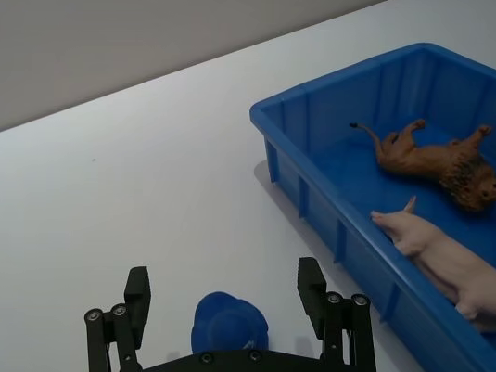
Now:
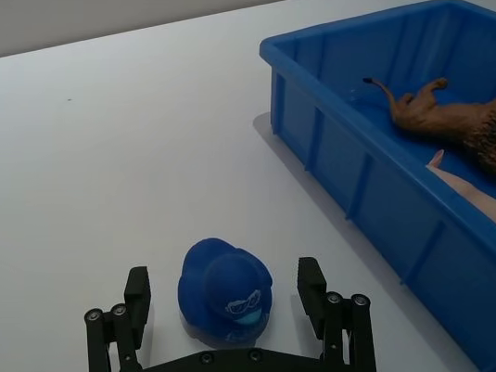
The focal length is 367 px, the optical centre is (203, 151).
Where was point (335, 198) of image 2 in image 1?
[326, 242]
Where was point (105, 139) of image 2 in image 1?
[125, 198]
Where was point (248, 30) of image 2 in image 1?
[248, 72]
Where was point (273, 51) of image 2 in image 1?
[261, 119]
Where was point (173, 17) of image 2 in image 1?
[180, 63]
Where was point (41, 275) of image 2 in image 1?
[81, 329]
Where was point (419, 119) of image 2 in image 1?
[400, 161]
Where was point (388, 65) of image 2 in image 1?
[373, 108]
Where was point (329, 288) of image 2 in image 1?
hidden
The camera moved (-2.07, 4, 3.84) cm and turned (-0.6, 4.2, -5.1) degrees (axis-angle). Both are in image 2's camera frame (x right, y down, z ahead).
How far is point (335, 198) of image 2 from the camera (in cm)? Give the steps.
In image 1: (326, 242)
Lens distortion: small
Without the rotation = (326, 242) rotated by (0.6, -4.2, 5.1) degrees = (288, 245)
Disparity in x = 288 - 335 = -47 px
Pixels from centre = 288 - 203 = 85 px
Depth = (focal length · move right - pixels from centre · move ahead) / disparity = (367 · (-2.07) - 85 · 3.84) / (-47) = (-759.69 - 326.4) / (-47) = -1086.09 / (-47) = 23.1 cm
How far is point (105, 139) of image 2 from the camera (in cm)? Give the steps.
In image 1: (125, 198)
Lens distortion: small
Without the rotation = (125, 198) rotated by (0.6, -4.2, 5.1) degrees = (93, 187)
Disparity in y = 187 - 139 = 48 px
Pixels from centre = 187 - 151 = 36 px
Depth = (focal length · move down - pixels from centre · move ahead) / disparity = (367 · 4 - 36 · 3.84) / 48 = (1468 - 138.24) / 48 = 1329.76 / 48 = 27.7 cm
